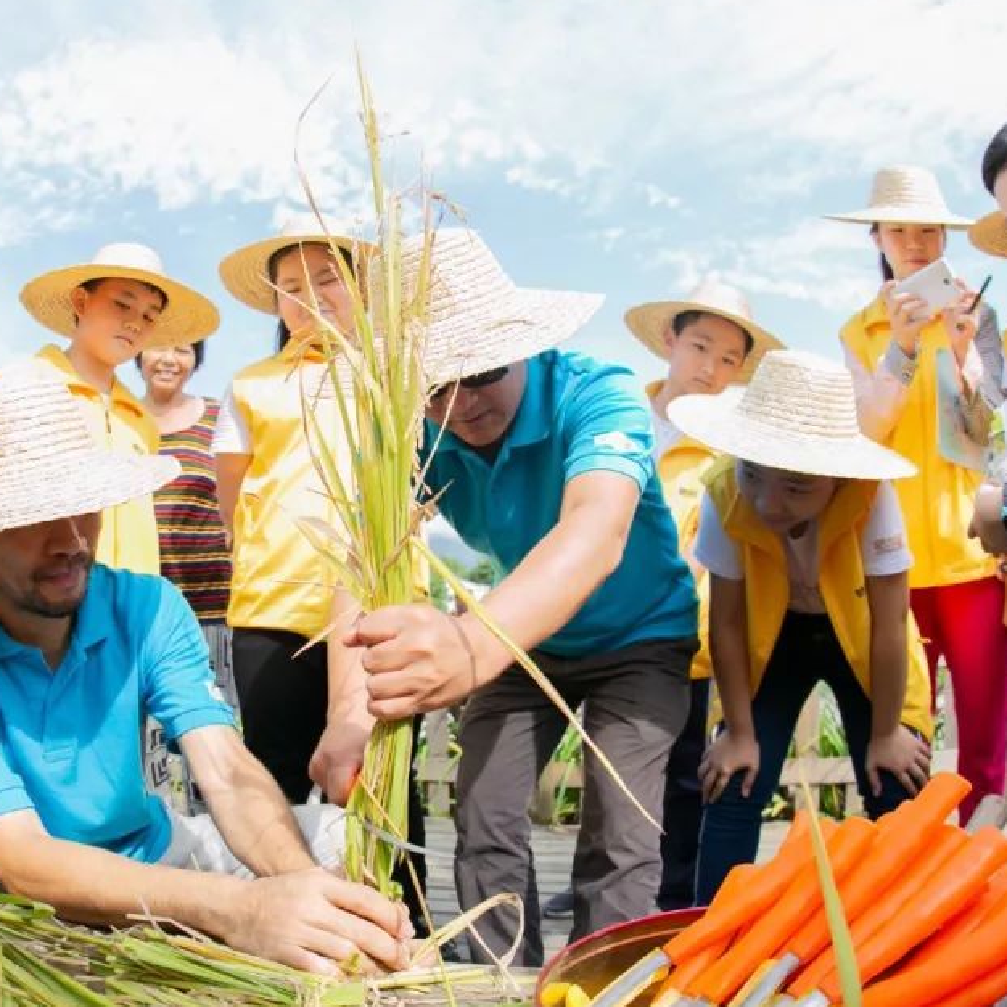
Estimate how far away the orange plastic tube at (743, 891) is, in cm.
100.8
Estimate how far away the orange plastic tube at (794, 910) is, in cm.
96.5
